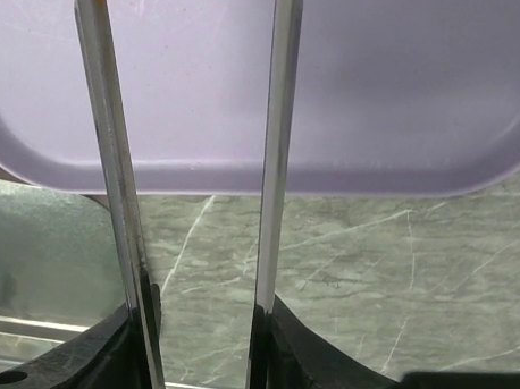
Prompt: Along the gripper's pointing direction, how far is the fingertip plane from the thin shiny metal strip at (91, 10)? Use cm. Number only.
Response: 0.8

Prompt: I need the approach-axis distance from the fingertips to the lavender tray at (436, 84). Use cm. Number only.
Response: 5.7

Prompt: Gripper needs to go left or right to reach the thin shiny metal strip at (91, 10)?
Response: left

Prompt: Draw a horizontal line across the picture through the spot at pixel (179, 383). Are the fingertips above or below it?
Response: above

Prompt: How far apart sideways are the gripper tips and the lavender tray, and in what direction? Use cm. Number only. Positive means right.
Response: 7.8

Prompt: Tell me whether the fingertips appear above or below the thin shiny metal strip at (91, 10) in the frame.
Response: below

